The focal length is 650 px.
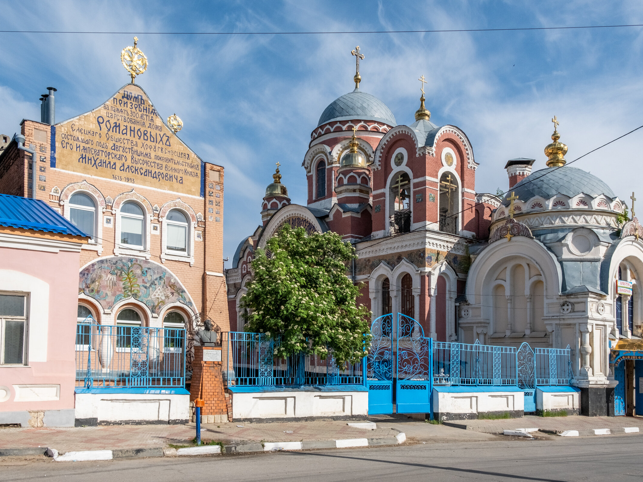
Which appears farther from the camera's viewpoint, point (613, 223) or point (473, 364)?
point (613, 223)

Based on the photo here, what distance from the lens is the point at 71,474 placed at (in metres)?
7.47

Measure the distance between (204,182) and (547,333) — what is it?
11.4m

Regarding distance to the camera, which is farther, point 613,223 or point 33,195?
point 613,223

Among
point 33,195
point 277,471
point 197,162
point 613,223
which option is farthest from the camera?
point 613,223

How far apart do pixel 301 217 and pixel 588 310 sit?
1199 cm

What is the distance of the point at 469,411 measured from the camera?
49.6 ft

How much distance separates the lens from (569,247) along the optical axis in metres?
19.9

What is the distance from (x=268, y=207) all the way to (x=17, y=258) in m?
21.6

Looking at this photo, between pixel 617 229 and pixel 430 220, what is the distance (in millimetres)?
5979

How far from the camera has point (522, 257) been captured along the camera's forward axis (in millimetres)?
20766

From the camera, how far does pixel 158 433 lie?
34.4 ft

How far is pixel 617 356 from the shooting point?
18938 millimetres

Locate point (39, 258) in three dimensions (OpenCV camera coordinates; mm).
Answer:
(-4867, 305, 11129)

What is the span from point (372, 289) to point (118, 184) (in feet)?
34.1

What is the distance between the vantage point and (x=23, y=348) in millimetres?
10823

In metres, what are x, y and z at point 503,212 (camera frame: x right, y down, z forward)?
(6.27, -0.99, 22.31)

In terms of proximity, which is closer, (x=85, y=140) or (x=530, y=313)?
(x=85, y=140)

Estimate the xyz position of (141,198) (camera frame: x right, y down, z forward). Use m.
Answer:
(-4.57, -1.09, 16.36)

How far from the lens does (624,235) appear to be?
66.0 feet

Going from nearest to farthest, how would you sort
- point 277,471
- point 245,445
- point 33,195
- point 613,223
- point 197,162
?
point 277,471 → point 245,445 → point 33,195 → point 197,162 → point 613,223

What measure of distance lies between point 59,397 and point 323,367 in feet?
29.4

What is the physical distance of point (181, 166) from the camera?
17.2 metres
